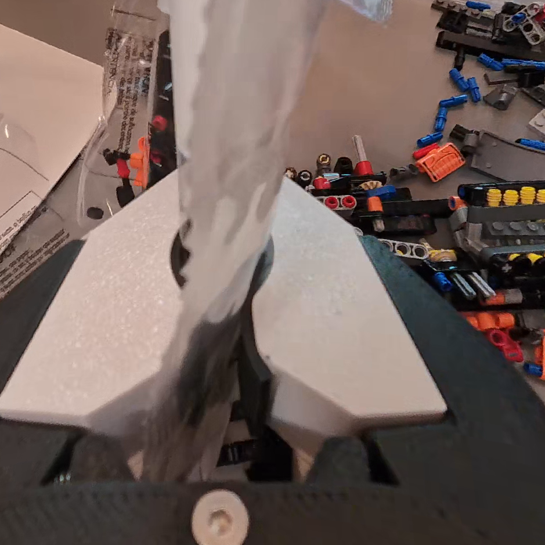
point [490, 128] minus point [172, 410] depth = 20.6 cm
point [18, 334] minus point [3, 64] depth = -19.6 cm
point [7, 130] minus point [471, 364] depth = 17.9 cm
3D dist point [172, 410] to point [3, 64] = 29.6 cm
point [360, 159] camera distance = 24.0 cm
